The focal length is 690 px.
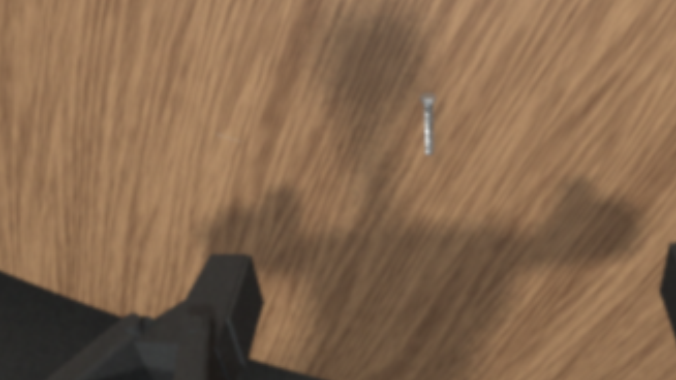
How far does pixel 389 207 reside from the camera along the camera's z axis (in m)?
0.272

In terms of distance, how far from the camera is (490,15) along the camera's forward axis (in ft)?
0.701

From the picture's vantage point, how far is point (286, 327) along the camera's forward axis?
0.330 meters

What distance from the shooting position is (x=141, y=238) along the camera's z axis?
0.301m

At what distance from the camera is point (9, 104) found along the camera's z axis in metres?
0.260

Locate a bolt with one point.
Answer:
(428,120)

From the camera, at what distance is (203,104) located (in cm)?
25.0
